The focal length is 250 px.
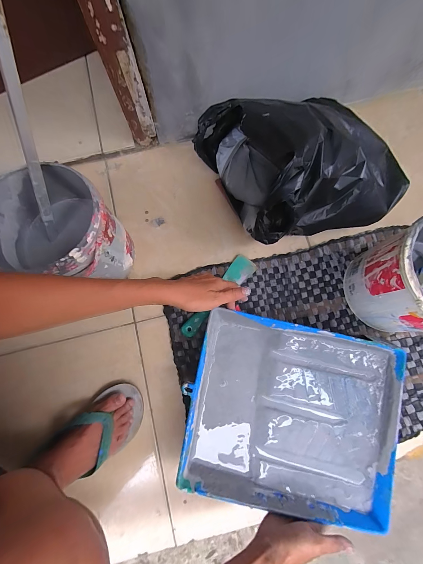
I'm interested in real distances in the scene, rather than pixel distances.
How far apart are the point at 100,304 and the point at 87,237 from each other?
0.342ft

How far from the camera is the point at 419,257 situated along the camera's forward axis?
0.470m

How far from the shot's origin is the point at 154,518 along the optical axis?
0.447 meters

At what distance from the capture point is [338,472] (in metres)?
0.432

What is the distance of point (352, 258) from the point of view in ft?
1.774

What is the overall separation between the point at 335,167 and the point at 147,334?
45.8 centimetres

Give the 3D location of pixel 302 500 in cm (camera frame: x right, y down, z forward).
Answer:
(15.0, 35.9, 40.9)

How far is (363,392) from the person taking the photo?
17.49 inches

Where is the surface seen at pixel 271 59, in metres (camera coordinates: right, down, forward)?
(0.131, -0.485, 0.544)

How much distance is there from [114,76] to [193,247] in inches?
13.05

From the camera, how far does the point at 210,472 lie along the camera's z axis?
0.424 metres

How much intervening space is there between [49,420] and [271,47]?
87.4 centimetres

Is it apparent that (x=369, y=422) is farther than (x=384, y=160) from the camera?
No

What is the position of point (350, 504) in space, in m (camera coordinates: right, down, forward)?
(0.234, 0.376, 0.420)

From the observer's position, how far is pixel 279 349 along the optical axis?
468mm

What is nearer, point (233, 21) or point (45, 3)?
point (233, 21)

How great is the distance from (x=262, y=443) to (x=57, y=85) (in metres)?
0.938

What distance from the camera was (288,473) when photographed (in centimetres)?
43.5

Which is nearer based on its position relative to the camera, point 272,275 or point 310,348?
point 310,348

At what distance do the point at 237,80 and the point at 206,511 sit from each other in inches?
34.20

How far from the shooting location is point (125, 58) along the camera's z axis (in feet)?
1.351
